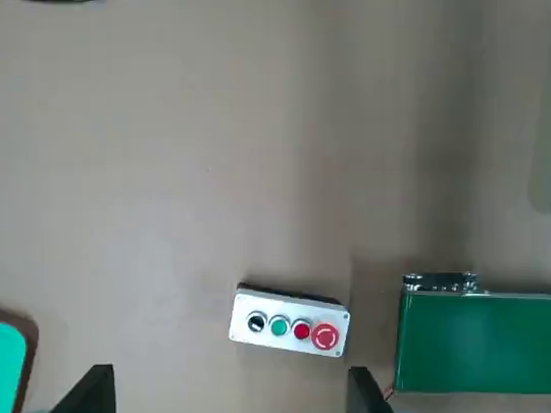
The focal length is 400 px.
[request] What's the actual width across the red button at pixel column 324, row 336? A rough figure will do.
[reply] Approx. 4 cm
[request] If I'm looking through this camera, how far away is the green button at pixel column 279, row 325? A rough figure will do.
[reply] Approx. 57 cm
